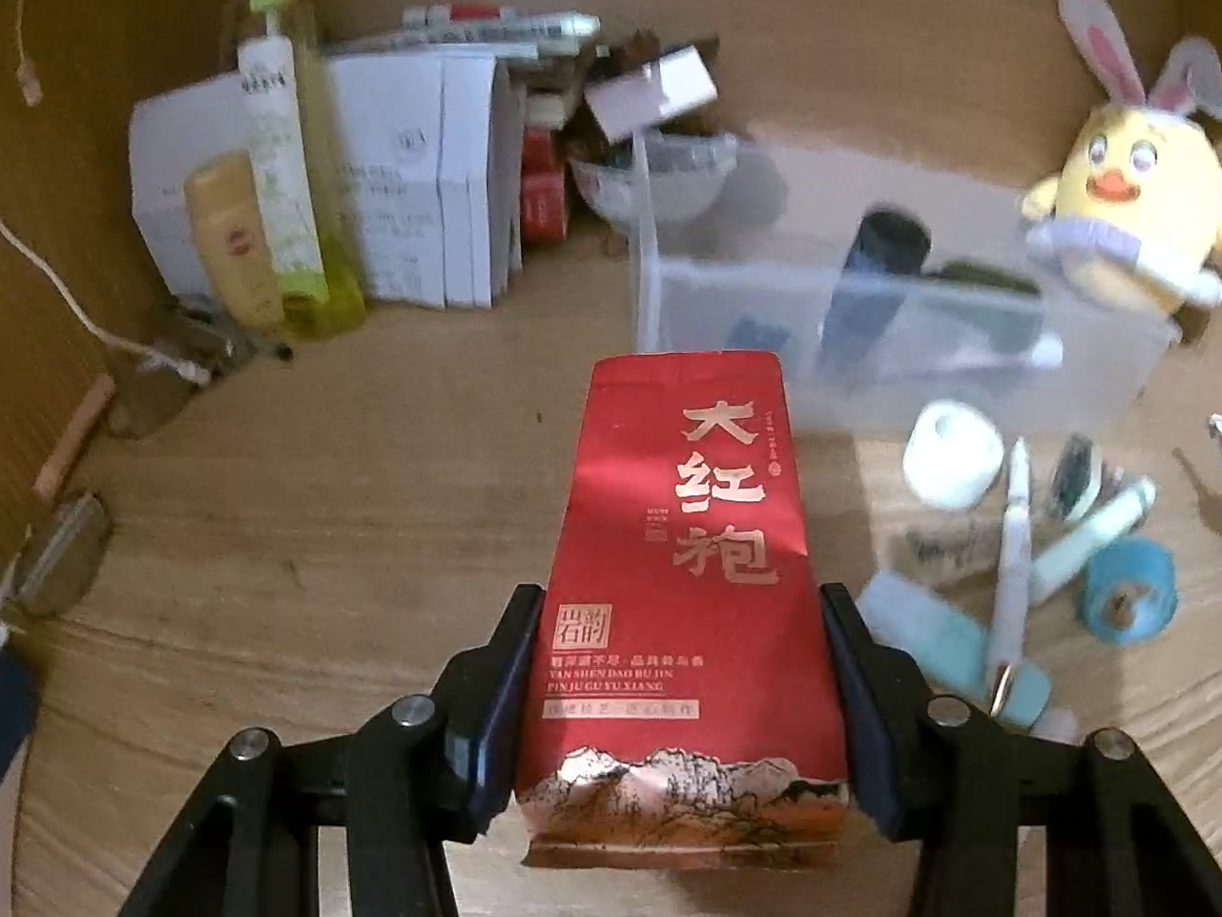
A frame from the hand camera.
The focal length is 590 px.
> Roughly how far is the white pen at [1008, 618] from the green dropper bottle at [282, 72] in the actual scene? In inches, please.
~13 in
> The red packet at [680, 709]: how wide? In inches, please.
Something like 2 in.
> Please compare the green dropper bottle at [282, 72] and the red packet at [680, 709] and say which is nearer to the camera.
Should be the red packet.
